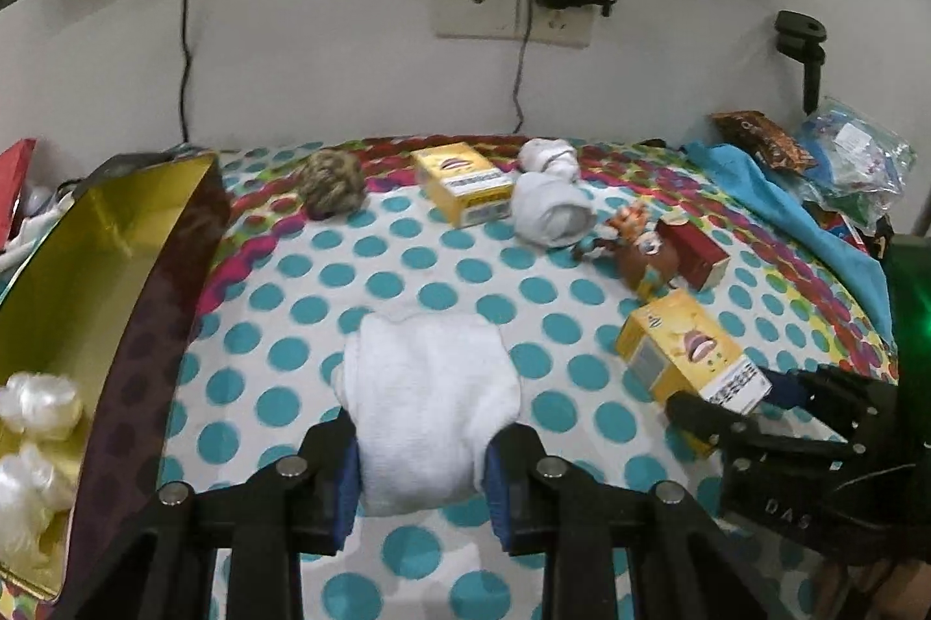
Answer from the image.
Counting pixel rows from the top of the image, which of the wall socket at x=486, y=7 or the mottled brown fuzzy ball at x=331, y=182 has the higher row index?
The mottled brown fuzzy ball

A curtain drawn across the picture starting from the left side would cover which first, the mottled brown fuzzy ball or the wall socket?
The mottled brown fuzzy ball

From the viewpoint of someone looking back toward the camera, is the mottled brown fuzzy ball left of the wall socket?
No

